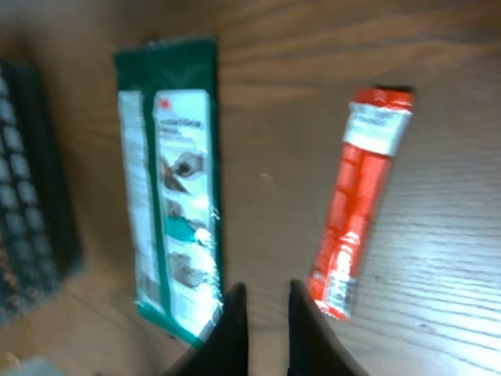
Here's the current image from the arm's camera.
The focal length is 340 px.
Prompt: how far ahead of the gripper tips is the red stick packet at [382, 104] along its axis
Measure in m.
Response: ~0.124 metres

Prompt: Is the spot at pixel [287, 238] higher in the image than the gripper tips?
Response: Yes

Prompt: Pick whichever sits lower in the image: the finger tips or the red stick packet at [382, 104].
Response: The finger tips

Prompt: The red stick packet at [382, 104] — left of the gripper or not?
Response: No

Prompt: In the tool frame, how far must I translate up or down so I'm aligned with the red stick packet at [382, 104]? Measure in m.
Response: Up: 0.033 metres

